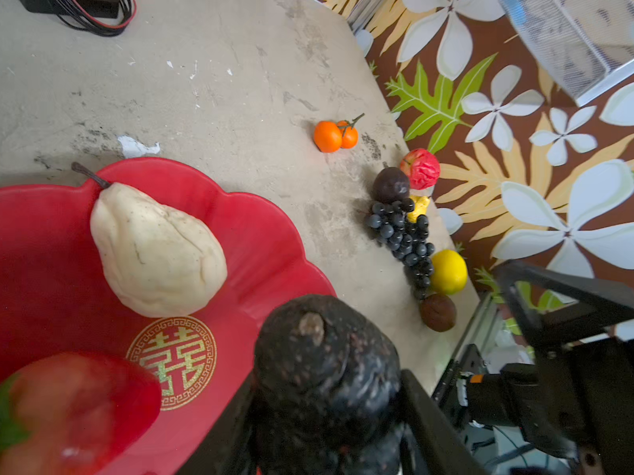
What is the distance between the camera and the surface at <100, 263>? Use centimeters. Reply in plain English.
The estimated depth of the surface at <100, 263> from the camera is 18.5 cm.
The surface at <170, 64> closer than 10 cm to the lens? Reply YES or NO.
NO
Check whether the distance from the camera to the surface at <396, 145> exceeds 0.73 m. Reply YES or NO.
NO
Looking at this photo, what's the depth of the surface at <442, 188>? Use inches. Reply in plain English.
In this image, the depth of the surface at <442, 188> is roughly 25.9 in.
